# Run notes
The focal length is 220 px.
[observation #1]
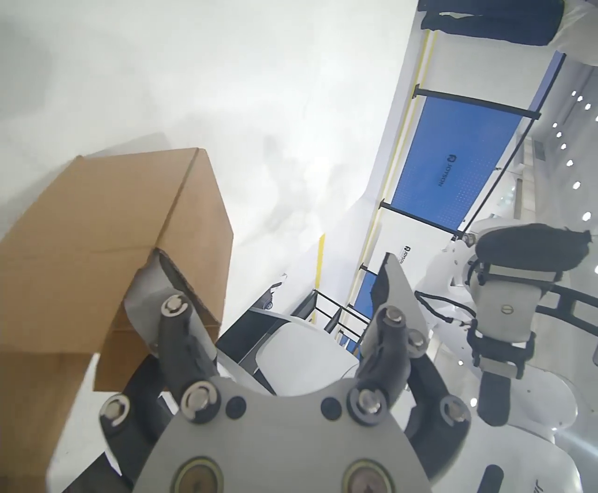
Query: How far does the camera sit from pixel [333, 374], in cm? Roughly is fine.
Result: 47
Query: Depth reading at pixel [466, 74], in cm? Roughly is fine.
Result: 200
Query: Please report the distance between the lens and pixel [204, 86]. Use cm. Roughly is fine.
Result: 17
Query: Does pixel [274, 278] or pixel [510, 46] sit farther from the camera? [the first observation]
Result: pixel [510, 46]
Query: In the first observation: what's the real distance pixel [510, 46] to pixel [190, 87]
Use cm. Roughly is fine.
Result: 300
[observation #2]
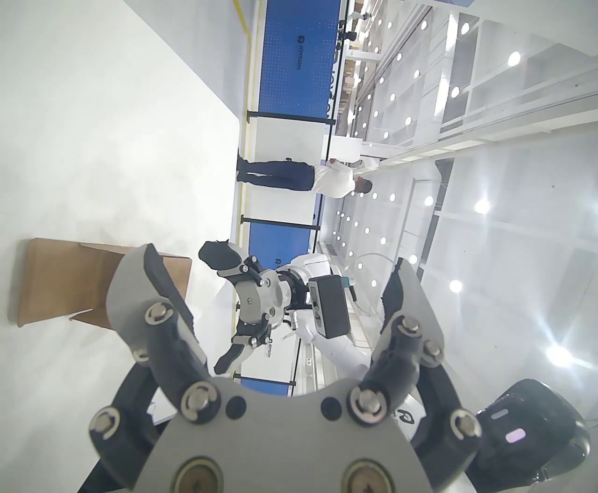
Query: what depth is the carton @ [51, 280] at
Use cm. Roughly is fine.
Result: 20
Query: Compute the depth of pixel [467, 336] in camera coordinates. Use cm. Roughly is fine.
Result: 377
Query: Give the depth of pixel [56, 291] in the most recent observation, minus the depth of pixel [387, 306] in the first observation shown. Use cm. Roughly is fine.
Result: 12
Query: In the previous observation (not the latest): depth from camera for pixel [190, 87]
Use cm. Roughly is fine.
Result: 16
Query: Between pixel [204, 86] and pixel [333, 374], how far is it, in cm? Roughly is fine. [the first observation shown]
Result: 52
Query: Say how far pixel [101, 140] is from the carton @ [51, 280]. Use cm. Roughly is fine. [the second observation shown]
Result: 16
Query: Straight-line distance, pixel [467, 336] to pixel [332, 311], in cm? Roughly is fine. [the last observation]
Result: 495
